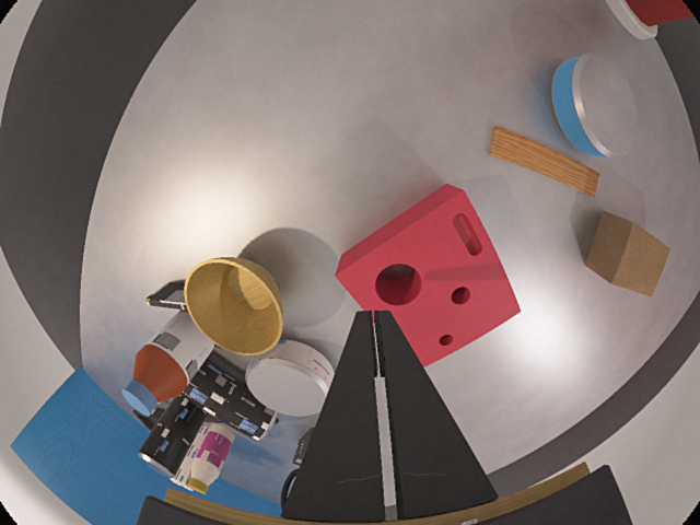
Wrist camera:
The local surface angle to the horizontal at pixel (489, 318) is 0°.
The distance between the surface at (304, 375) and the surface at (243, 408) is 102 mm.
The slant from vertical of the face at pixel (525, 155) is 90°.
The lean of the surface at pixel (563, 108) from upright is 0°.
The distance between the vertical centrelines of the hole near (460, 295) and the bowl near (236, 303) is 165 mm.
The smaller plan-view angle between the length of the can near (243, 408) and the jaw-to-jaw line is 38°.
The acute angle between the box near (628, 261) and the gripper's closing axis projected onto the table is 11°.
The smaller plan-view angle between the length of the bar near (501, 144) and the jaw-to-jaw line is 9°.
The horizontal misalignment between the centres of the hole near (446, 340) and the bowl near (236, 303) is 161 mm.
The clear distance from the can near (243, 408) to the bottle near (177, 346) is 5 mm.
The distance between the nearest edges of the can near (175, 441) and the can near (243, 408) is 29 mm.
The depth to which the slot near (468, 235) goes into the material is 5 mm.
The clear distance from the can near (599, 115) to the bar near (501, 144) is 9 mm.
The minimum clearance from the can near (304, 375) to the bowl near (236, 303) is 18 mm.
